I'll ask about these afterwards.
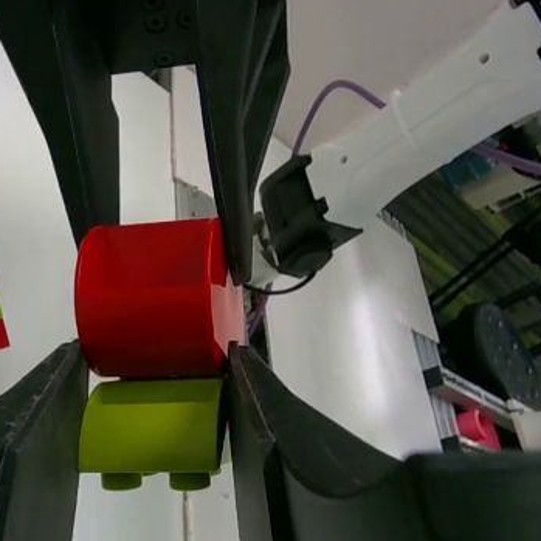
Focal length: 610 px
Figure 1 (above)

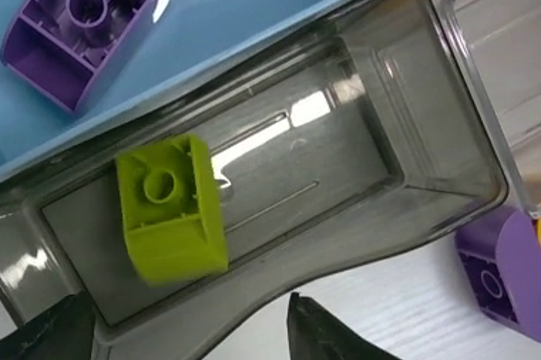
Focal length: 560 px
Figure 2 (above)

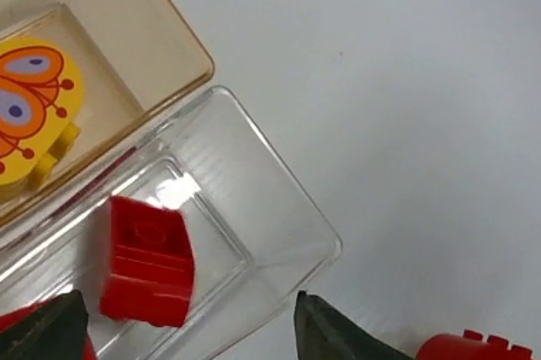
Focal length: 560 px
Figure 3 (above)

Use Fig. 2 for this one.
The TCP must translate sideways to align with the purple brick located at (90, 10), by 1.4 inches to the left.
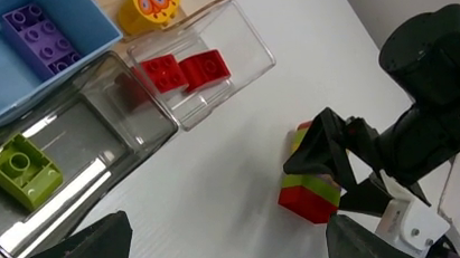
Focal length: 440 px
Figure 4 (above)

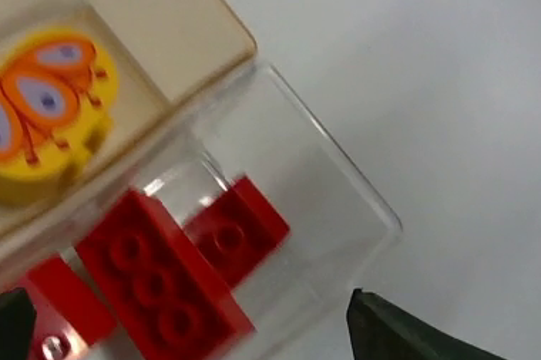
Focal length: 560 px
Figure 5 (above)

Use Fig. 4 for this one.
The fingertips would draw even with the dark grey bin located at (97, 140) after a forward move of 7.0 inches.
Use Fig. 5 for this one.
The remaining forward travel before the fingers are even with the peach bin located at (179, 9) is 6.7 inches.
